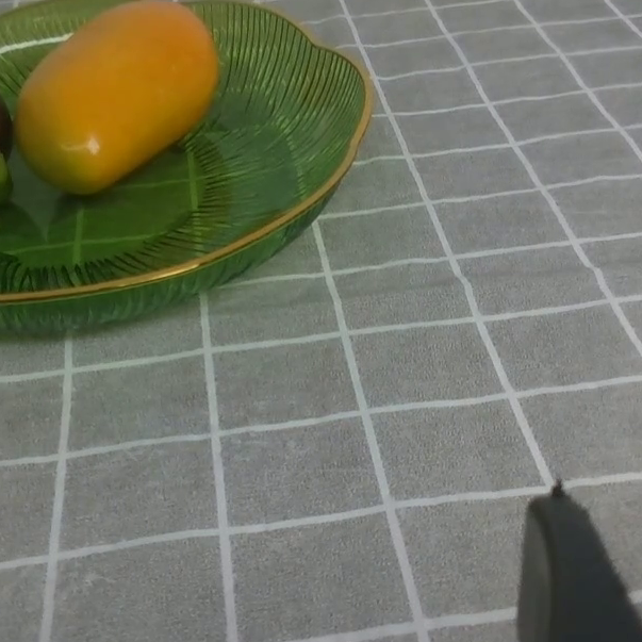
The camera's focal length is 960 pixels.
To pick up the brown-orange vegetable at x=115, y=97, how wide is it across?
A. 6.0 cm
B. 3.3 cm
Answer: A
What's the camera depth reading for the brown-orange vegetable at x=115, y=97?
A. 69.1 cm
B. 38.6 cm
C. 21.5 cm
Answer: B
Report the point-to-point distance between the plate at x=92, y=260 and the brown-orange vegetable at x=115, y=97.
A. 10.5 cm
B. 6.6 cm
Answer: B
